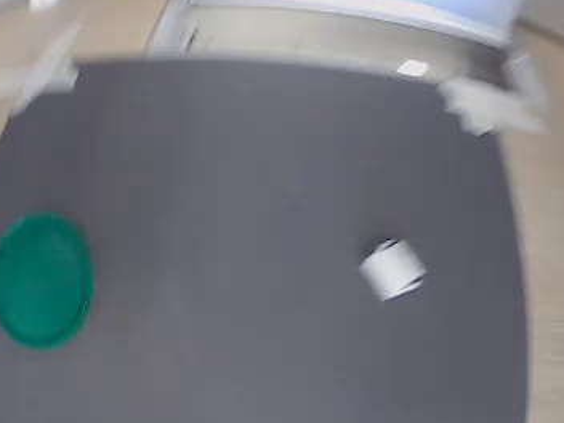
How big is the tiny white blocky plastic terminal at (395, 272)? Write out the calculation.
True span ≈ 3.1 cm
Edges: (376, 246), (409, 292)
Span in the image = sqrt((409 - 376)^2 + (292 - 246)^2) = 57 px
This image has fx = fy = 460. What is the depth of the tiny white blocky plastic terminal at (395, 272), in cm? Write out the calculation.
Distance = focal length * true span / span in the image = 460 * 3.1 / 57 = 25.0 cm
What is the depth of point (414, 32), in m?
0.387
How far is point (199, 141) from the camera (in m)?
0.276
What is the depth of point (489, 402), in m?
0.231
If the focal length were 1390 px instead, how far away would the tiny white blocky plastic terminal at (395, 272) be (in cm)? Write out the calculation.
Distance = focal length * true span / span in the image = 1390 * 3.1 / 57 = 75.6 cm
